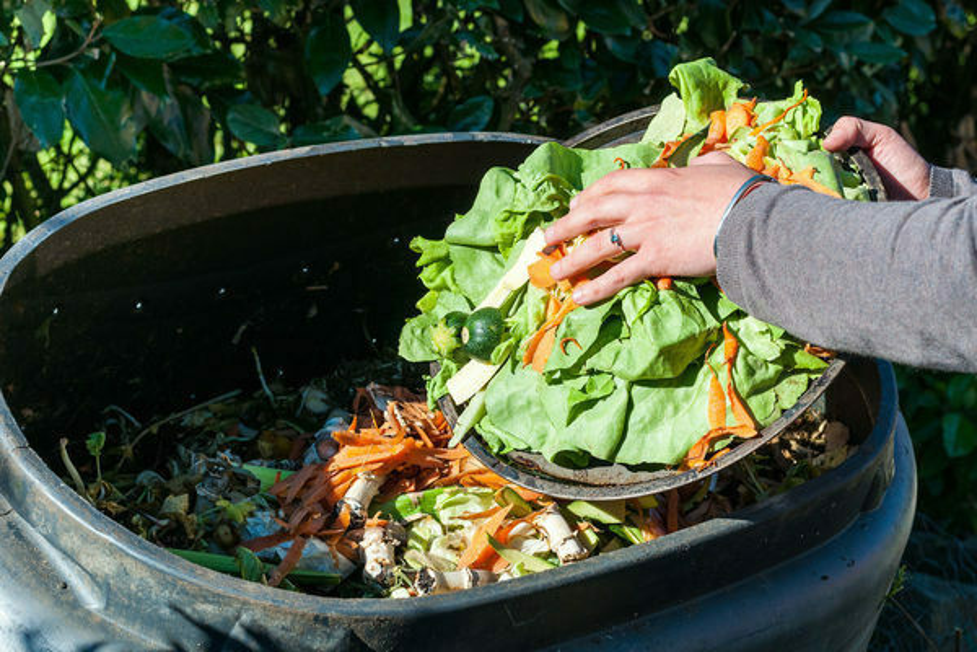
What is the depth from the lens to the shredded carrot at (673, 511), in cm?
173.8
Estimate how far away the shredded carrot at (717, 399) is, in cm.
155.4
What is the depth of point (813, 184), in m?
1.58
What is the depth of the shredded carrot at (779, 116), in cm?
166.9
